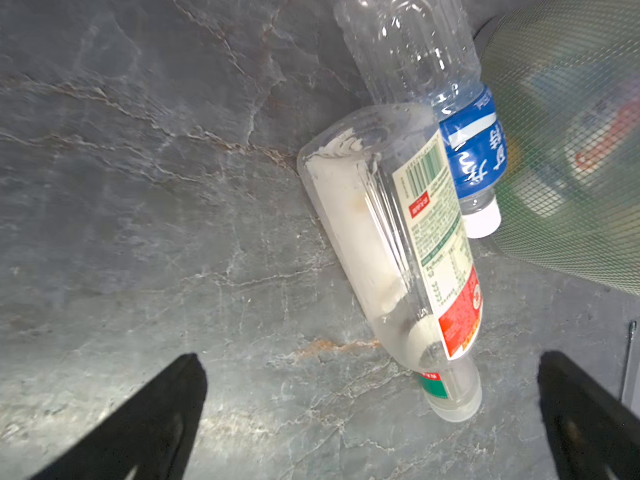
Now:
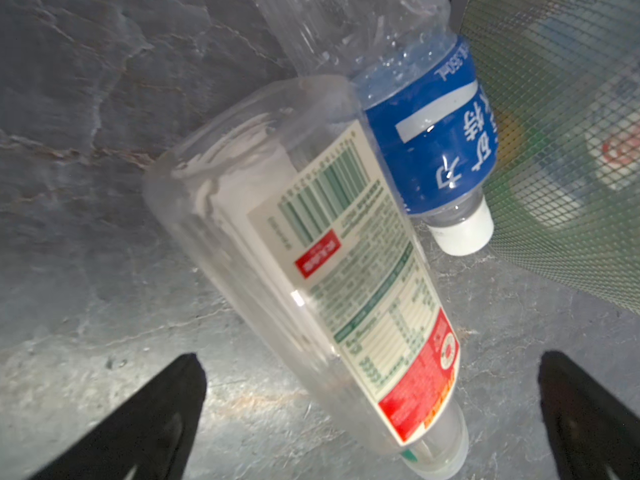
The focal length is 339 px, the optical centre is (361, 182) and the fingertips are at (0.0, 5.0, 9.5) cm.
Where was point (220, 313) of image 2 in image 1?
[311, 271]
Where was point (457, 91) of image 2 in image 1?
[485, 118]
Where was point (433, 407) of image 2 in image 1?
[467, 336]
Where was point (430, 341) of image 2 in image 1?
[468, 283]
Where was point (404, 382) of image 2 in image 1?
[454, 307]
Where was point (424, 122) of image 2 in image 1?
[464, 136]
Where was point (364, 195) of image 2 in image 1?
[441, 173]
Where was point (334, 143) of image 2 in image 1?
[430, 139]
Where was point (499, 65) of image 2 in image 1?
[505, 103]
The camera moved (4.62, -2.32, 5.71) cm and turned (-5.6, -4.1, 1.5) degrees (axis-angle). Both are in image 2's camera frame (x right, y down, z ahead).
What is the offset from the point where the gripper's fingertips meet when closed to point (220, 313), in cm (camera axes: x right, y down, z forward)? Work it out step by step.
Match in image 1: (311, 271)
Lens distortion: small
Without the rotation = (311, 271) rotated by (5.6, 4.1, -1.5) degrees = (338, 237)
Parallax in x = 338 - 220 = 118 px
Pixels from centre = 338 - 361 = -23 px
Depth = (focal length * move right - pixels from centre * move ahead) / parallax = (339 * 4.62 - (-23) * 5.71) / 118 = (1566.18 - (-131.33)) / 118 = 1697.51 / 118 = 14.4 cm
Right of the camera ≈ -6.0 cm
Down from the camera ≈ 5.2 cm
From the fingertips = (right, down, depth) - fingertips = (-6.0, 5.2, 14.4) - (0.0, 5.0, 9.5) = (-6.0, 0.2, 4.9) cm
Between the fingers? no
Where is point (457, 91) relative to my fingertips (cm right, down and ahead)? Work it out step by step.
Match in image 1: (485, 118)
Lens distortion: small
Without the rotation = (485, 118) rotated by (5.6, 4.1, -1.5) degrees = (515, 77)
Parallax in x = 515 - 457 = 58 px
Pixels from centre = 515 - 361 = 154 px
Depth = (focal length * move right - pixels from centre * move ahead) / parallax = (339 * 4.62 - 154 * 5.71) / 58 = (1566.18 - 879.34) / 58 = 686.84 / 58 = 11.8 cm
Right of the camera ≈ 3.4 cm
Down from the camera ≈ -3.0 cm
From the fingertips = (right, down, depth) - fingertips = (3.4, -3.0, 11.8) - (0.0, 5.0, 9.5) = (3.4, -8.0, 2.3) cm
Between the fingers? no
